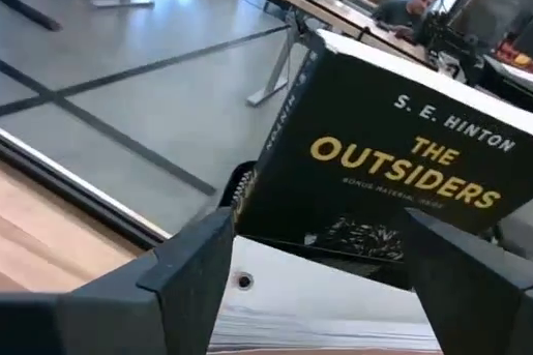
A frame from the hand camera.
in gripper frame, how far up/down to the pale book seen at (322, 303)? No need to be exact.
5 cm down

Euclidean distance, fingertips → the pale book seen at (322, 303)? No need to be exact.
5 cm

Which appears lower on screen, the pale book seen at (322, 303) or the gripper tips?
the pale book seen at (322, 303)

